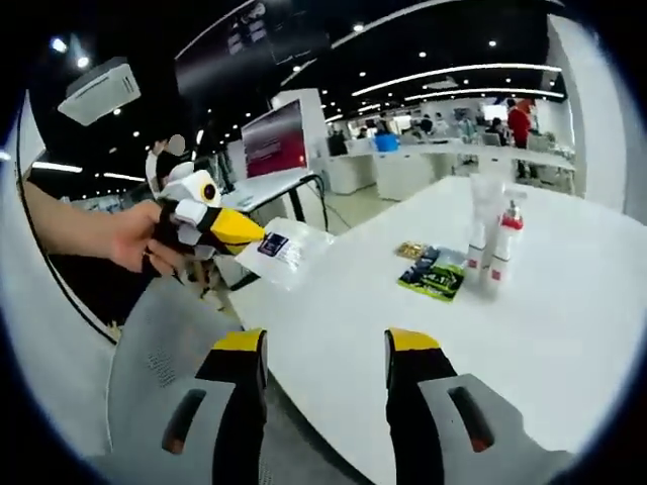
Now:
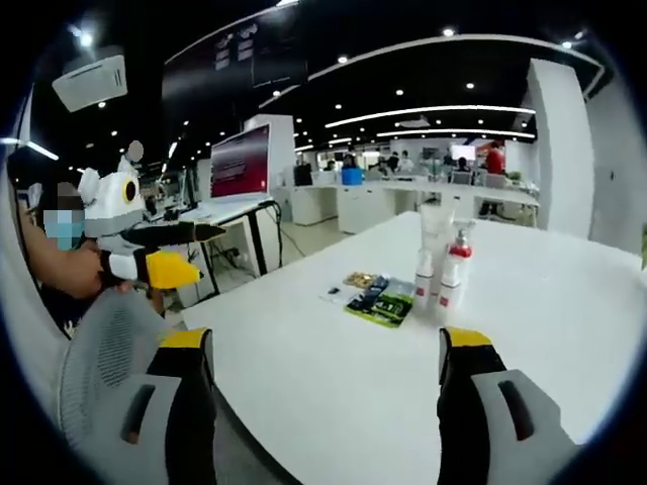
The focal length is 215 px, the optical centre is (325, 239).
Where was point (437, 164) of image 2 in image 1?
[470, 125]
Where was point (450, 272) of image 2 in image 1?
[503, 244]
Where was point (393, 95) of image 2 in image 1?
[416, 57]
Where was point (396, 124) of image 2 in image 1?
[424, 87]
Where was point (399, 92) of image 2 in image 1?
[422, 54]
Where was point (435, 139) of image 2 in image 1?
[464, 100]
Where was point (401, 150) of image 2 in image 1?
[433, 112]
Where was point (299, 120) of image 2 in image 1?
[325, 92]
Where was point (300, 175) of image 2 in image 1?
[334, 145]
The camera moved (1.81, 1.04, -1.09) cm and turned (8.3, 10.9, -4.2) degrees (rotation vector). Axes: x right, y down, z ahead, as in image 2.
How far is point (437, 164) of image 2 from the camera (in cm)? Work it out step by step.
Match in image 1: (470, 125)
Lens distortion: too large to triangulate
Depth by eye ≈ 471.5 cm
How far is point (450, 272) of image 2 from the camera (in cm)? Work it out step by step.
Match in image 1: (503, 244)
Lens distortion: too large to triangulate
Depth by eye ≈ 27.5 cm
